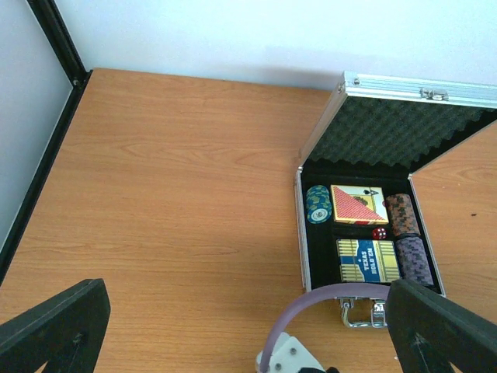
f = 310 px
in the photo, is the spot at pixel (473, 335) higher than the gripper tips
No

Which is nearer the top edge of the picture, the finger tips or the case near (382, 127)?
The case near (382, 127)

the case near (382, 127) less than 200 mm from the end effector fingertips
No

